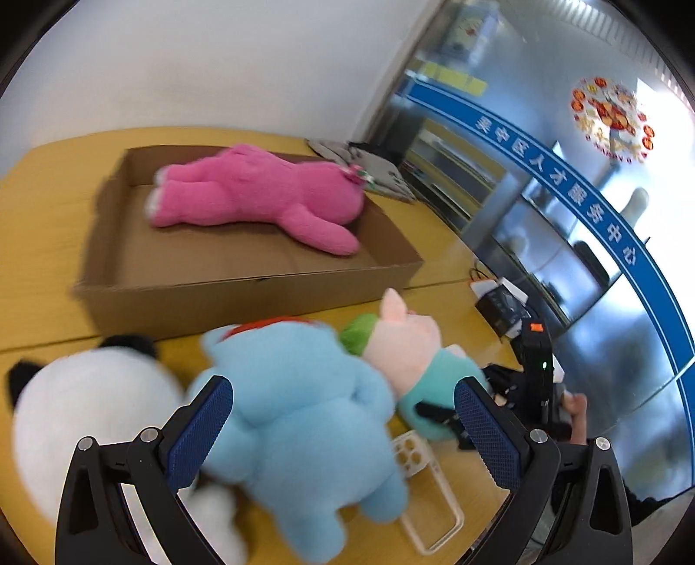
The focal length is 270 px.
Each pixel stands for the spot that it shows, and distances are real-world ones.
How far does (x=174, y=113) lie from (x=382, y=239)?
773 mm

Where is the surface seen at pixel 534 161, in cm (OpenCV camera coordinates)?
(57.9, -41.8, 57.8)

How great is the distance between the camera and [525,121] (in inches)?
21.91

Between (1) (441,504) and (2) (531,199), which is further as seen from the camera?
(2) (531,199)

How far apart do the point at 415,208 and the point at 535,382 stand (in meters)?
0.732

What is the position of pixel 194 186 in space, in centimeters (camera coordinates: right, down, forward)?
(-21.6, -16.2, 31.6)

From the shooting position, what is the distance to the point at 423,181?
924 mm

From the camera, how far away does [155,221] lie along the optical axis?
0.289 m

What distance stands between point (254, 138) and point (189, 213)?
56.8 centimetres

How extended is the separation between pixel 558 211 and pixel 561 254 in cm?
13.3

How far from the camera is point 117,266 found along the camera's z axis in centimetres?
24.6

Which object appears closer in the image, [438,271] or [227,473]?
[227,473]

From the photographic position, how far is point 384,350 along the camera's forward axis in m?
0.278

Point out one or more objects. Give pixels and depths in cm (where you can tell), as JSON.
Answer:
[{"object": "light blue plush", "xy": [300, 391], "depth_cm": 16.2}, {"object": "low cardboard box", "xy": [243, 296], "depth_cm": 24.2}, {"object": "white panda plush", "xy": [87, 404]}, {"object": "pink bear plush", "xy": [261, 196], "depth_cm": 34.6}, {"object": "grey bag", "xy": [369, 170]}, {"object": "clear phone case", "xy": [426, 500]}]

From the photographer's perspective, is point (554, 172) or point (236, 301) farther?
point (554, 172)

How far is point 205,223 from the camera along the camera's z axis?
33.0 centimetres

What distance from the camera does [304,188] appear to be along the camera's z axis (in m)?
0.391

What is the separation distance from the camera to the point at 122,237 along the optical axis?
0.894 feet
